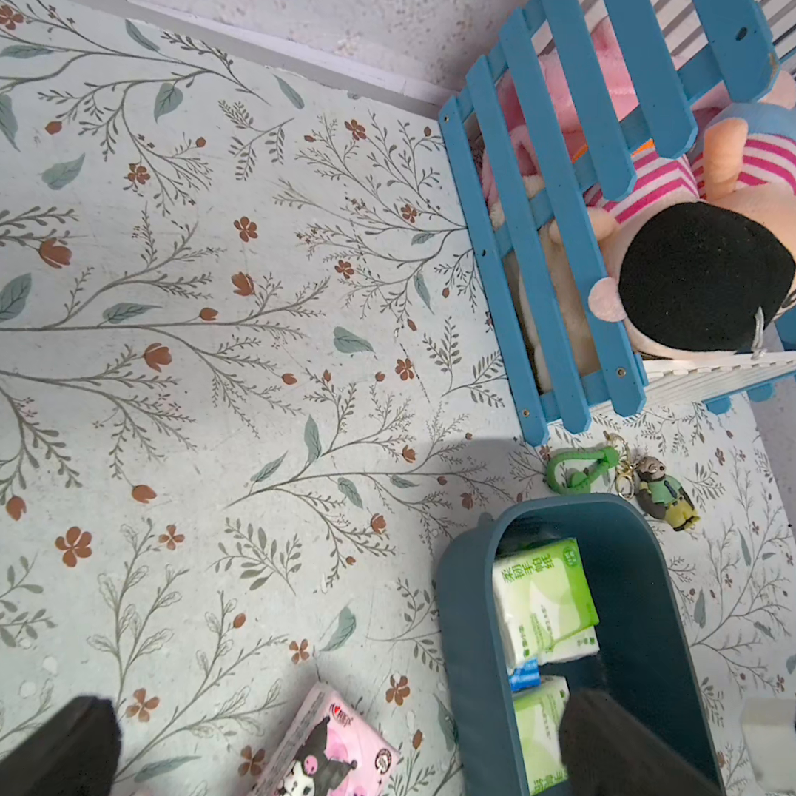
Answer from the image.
Taken left-right from the claw, the green-and-white tissue pack at (542, 587) is located 11.4cm right.
Aiming the end effector at the pink pack at (315, 793) requires, in the camera image, a move down.
Relative to the jaws, the side-to-side position of the pink pack at (315, 793) is 1.8cm left.
The remaining forward travel before the fingers are even with the dark teal storage box at (641, 670) is 18.9cm.
The left-right offset of the dark teal storage box at (641, 670) with respect to the end effector is 21.1cm right.
The fingertips would come level with the green-and-white tissue pack at (542, 587) after a forward move of 16.5cm.
Relative to the camera, the pink pack at (315, 793) sits at a depth of 24.1cm.
